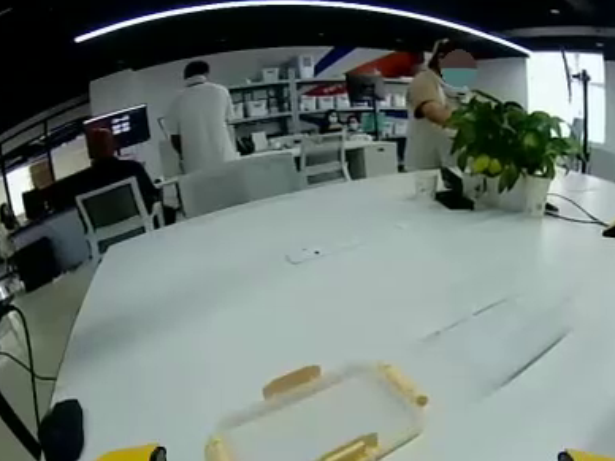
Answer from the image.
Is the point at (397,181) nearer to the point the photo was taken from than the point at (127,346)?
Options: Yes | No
No

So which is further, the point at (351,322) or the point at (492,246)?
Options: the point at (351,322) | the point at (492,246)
the point at (492,246)

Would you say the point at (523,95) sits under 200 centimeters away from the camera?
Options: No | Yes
No

